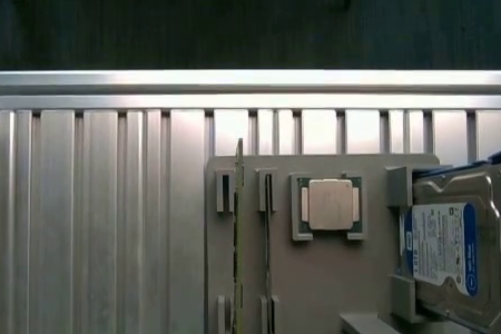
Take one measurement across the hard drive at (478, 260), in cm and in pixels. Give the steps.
True size ≈ 10.2 cm
Endpoints: (477, 329), (480, 162)
Size in pixels = √((480 - 477)² + (329 - 162)²) = 167 px
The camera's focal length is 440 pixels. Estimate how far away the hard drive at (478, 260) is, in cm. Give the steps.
Distance = focal length × true size / size in pixels = 440 × 10.2 / 167 = 26.9 cm
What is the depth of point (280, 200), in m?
0.385
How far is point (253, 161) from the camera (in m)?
0.390
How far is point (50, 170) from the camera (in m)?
0.399
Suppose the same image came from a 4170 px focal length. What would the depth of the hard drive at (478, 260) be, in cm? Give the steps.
Distance = focal length × true size / size in pixels = 4170 × 10.2 / 167 = 254.7 cm
